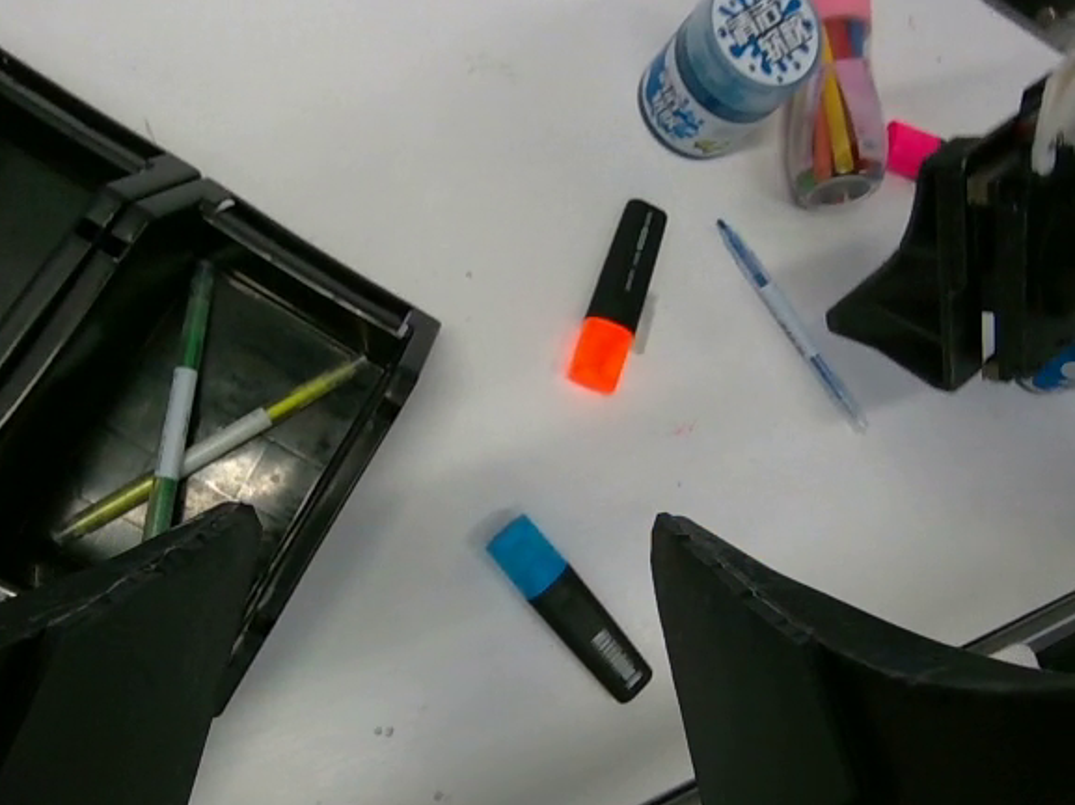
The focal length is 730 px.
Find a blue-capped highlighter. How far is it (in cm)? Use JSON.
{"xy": [530, 561], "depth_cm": 34.6}
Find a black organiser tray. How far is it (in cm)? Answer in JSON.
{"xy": [41, 416], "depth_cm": 26.3}
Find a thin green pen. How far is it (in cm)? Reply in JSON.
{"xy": [163, 502], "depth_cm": 30.4}
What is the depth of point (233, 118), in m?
0.346
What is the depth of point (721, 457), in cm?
39.3
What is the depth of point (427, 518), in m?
0.351
